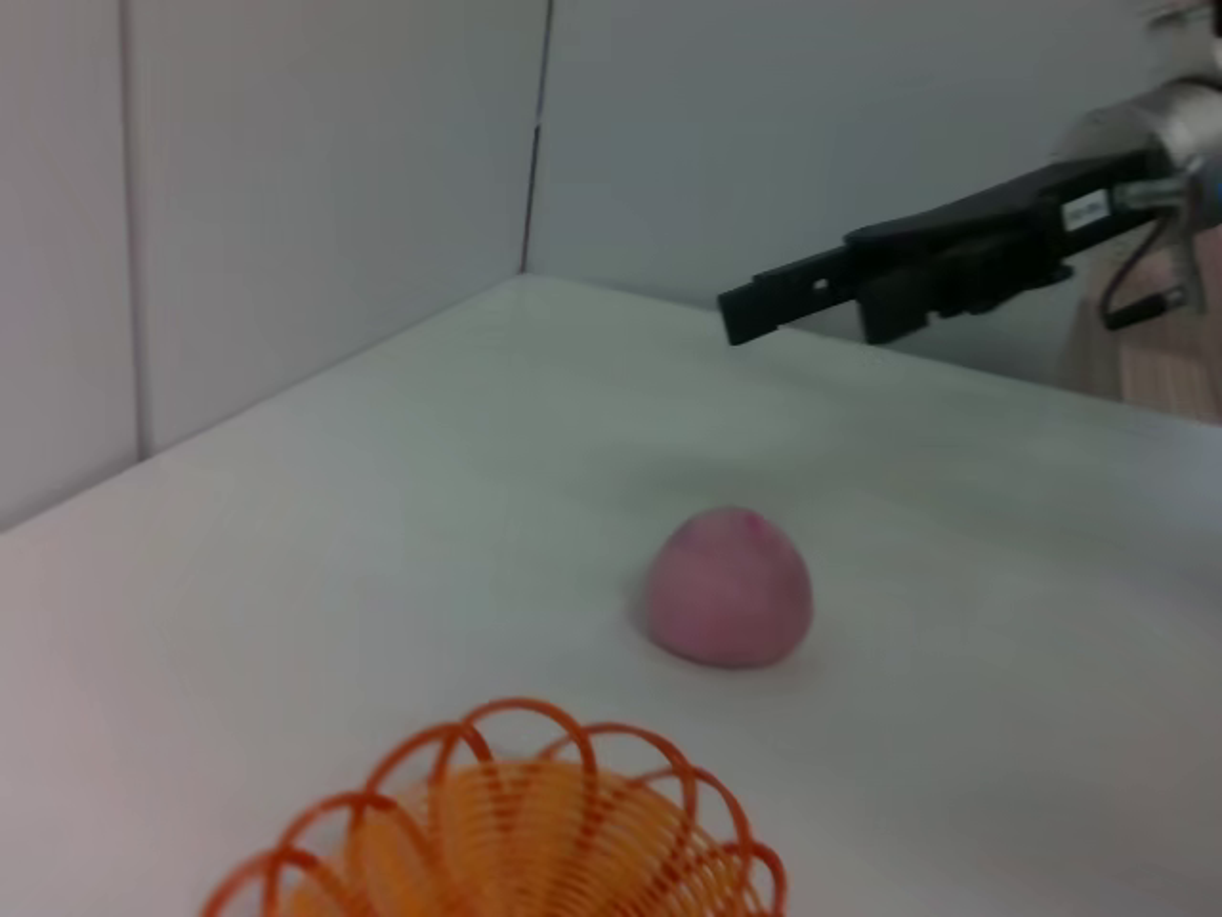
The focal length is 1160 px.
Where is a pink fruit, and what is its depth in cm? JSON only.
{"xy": [728, 591], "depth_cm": 42.1}
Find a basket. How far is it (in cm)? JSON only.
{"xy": [548, 831], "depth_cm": 32.7}
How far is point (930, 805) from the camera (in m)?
0.380
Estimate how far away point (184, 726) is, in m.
0.373
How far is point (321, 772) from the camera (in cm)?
36.1
